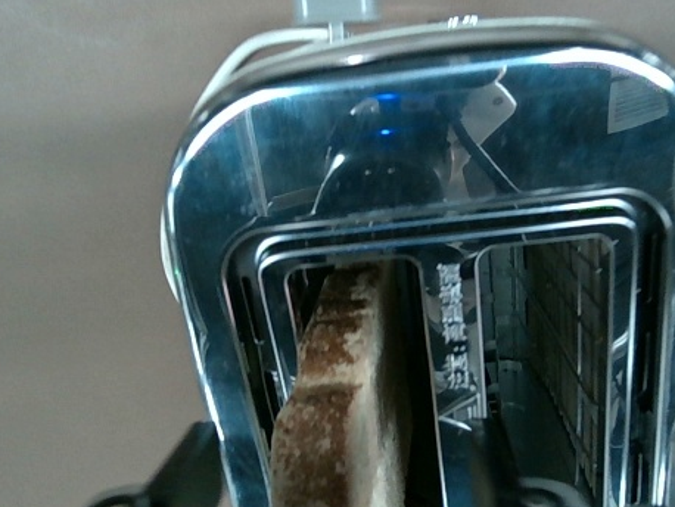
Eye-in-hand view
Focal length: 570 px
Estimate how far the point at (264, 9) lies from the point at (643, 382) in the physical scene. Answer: 9.9 in
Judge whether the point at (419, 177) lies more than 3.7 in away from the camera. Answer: yes
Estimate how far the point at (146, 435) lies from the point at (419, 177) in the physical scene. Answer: 13.4 in
